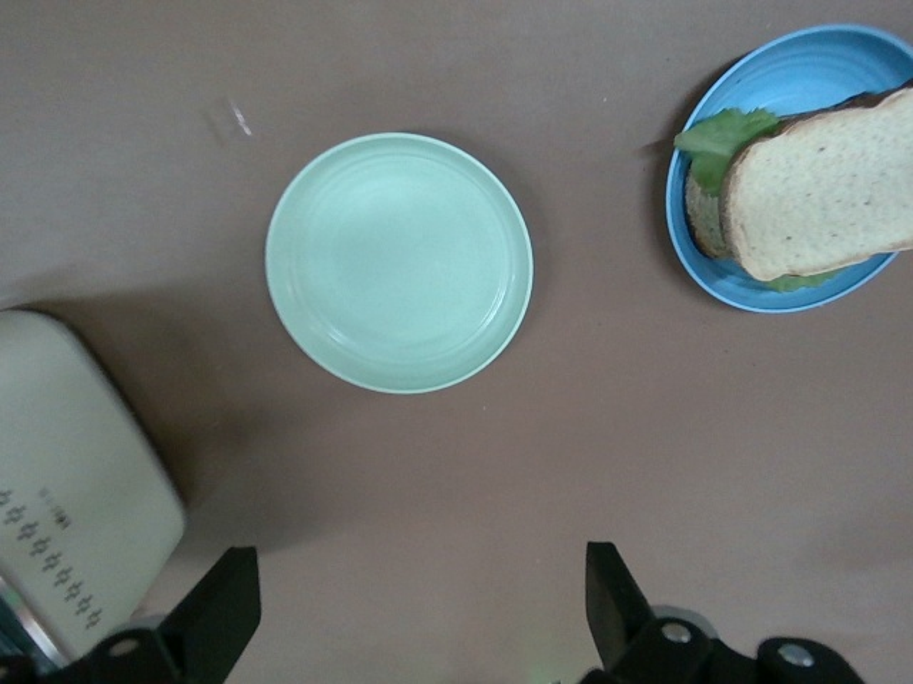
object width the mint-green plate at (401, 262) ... 19.9 centimetres.
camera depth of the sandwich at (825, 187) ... 36.2 centimetres.
